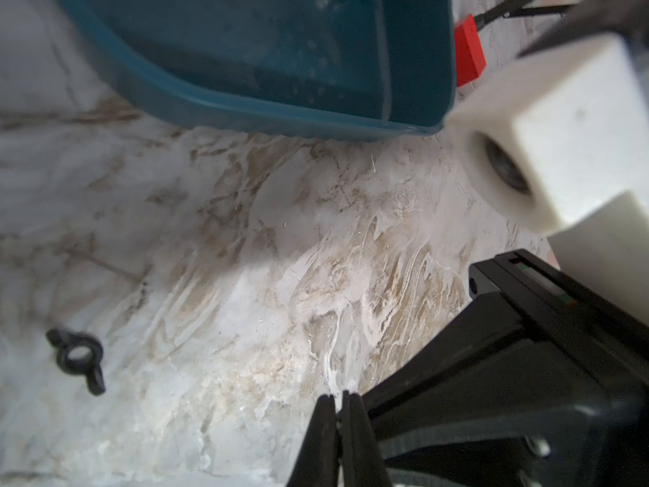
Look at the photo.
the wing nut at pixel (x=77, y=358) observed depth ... 5.3 inches
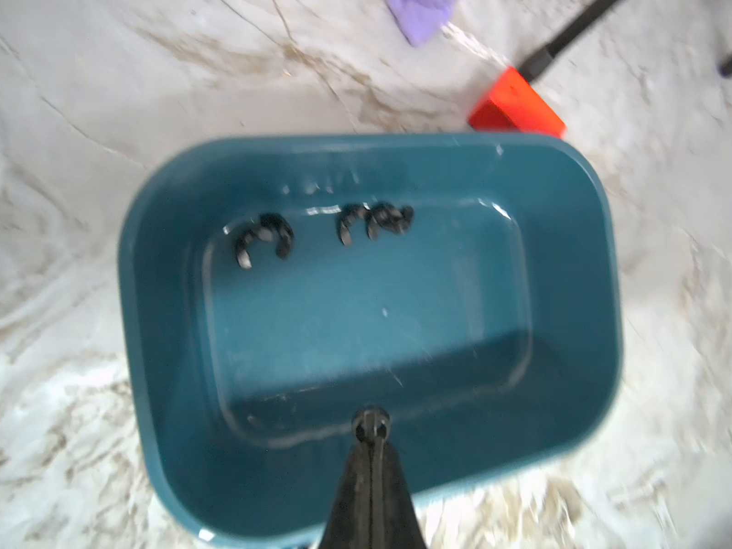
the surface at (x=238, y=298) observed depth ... 7.2 inches
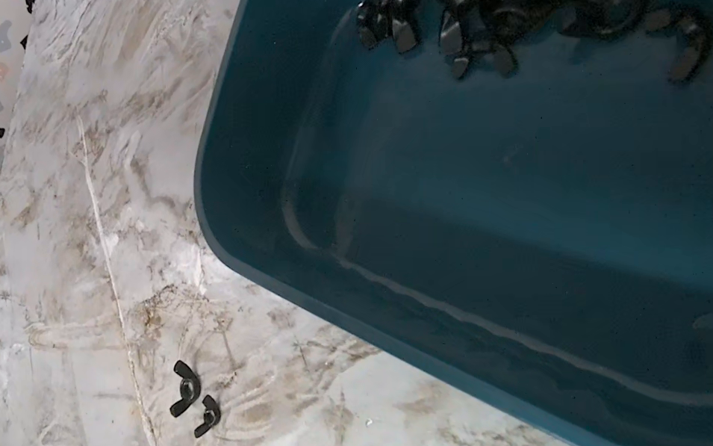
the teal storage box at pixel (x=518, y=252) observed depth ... 9.1 inches
